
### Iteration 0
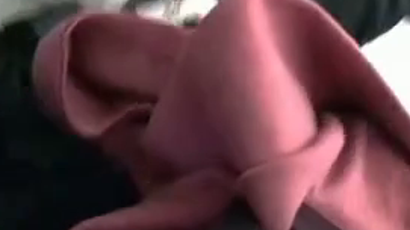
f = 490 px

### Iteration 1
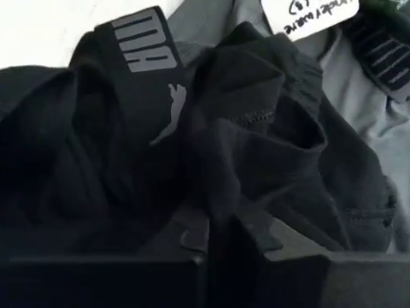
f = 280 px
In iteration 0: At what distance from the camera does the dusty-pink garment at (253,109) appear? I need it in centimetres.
~10.1 cm
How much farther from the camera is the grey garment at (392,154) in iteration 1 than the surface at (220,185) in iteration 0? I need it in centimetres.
9.4 cm
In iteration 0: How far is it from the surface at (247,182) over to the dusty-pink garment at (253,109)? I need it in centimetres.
~1.5 cm
